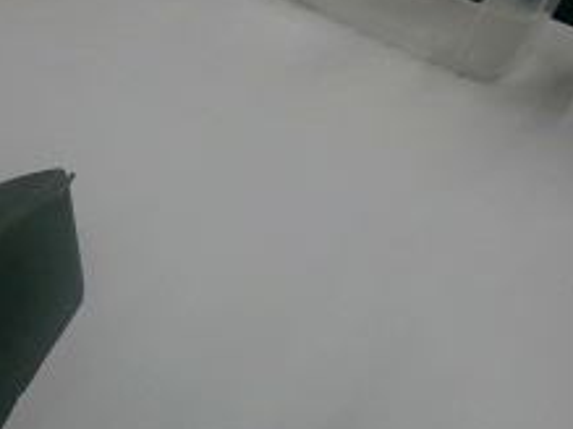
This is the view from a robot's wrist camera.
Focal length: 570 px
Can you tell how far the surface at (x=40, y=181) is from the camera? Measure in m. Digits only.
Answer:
0.086
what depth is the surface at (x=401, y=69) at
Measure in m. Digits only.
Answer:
0.415
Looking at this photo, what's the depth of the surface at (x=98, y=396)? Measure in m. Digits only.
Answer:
0.185
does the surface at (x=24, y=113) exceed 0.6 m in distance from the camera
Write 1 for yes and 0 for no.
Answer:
0
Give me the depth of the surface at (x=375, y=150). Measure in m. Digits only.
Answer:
0.327
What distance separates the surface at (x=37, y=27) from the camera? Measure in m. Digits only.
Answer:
0.365
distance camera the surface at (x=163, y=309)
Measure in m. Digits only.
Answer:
0.215
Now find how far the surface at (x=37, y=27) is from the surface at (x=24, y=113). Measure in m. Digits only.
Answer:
0.102
